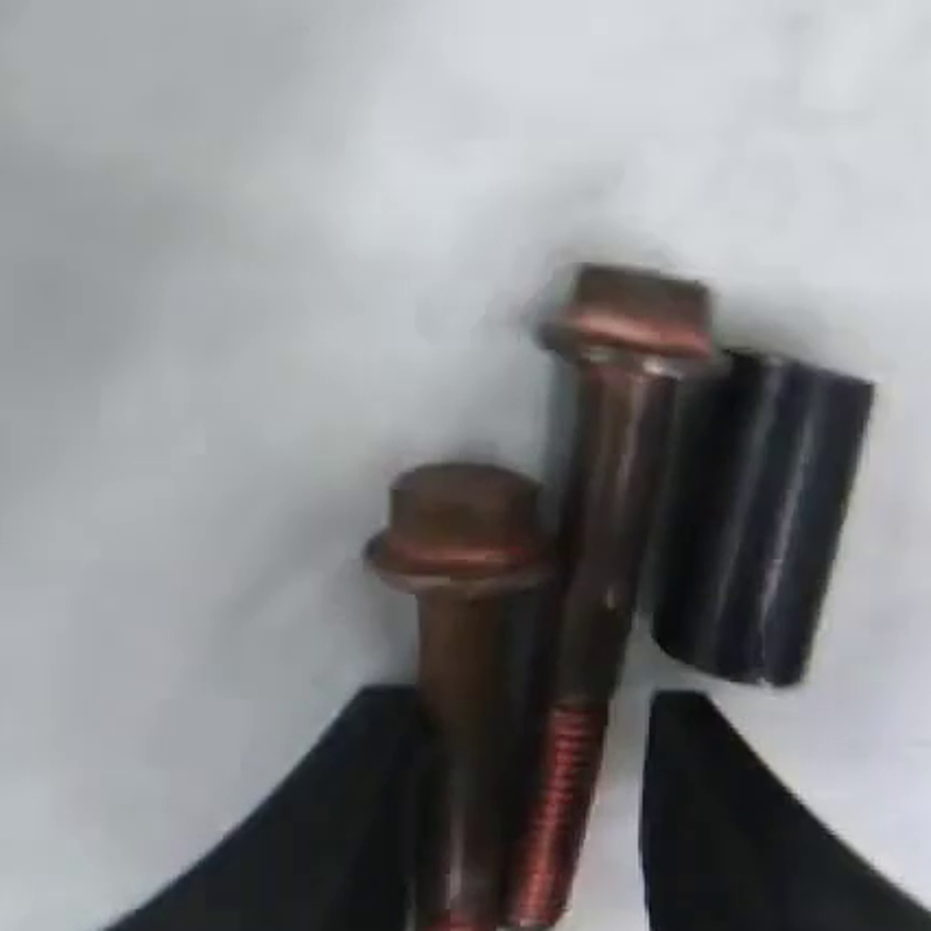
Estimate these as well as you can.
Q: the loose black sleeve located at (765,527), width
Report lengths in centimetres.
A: 1.6 centimetres
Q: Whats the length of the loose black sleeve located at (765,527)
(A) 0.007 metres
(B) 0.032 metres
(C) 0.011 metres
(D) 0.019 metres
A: B
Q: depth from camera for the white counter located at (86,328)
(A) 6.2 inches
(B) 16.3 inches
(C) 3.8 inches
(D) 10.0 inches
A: C
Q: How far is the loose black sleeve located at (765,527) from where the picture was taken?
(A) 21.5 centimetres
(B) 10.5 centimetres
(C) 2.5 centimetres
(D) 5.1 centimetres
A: B
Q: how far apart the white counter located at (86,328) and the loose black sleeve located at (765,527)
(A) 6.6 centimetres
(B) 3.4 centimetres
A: A
